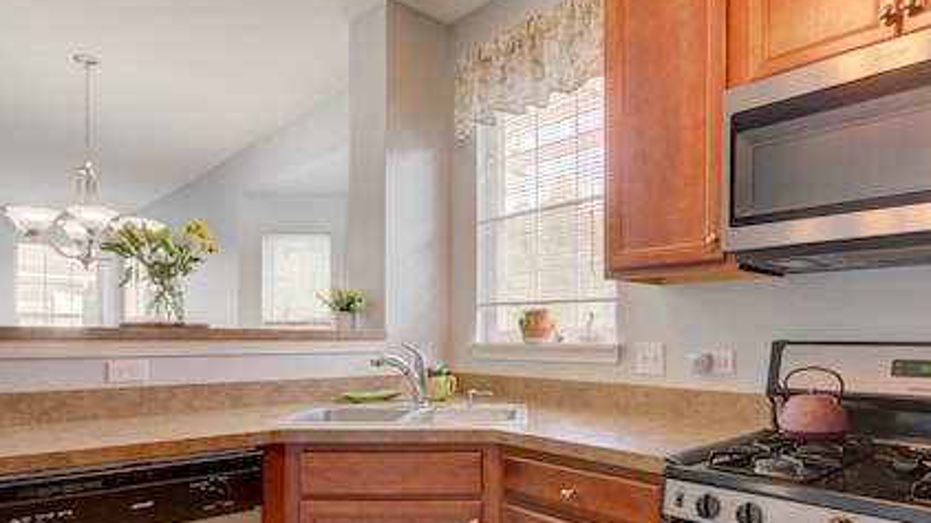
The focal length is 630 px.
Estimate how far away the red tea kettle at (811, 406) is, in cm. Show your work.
Opposite edges: (776, 412), (847, 412)
Actual span ≈ 17.4 cm
Span in the image = 847 − 776 = 71 px
Distance from the camera = focal length × actual span ÷ span in the image = 630 × 17.4 ÷ 71 = 154.4 cm
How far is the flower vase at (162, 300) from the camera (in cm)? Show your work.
Opposite edges: (165, 277), (165, 323)
Actual span ≈ 17.6 cm
Span in the image = 323 − 277 = 46 px
Distance from the camera = focal length × actual span ÷ span in the image = 630 × 17.6 ÷ 46 = 241.0 cm
